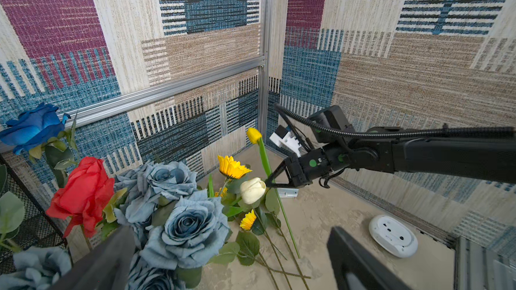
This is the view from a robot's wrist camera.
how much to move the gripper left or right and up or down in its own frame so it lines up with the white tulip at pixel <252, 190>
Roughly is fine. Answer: Move the gripper 3 cm to the right and 15 cm down.
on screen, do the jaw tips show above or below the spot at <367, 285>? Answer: The jaw tips appear above the spot at <367, 285> in the picture.
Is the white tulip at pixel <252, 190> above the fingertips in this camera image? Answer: Yes.
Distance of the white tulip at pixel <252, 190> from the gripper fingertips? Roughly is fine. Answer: 23 cm from the fingertips.
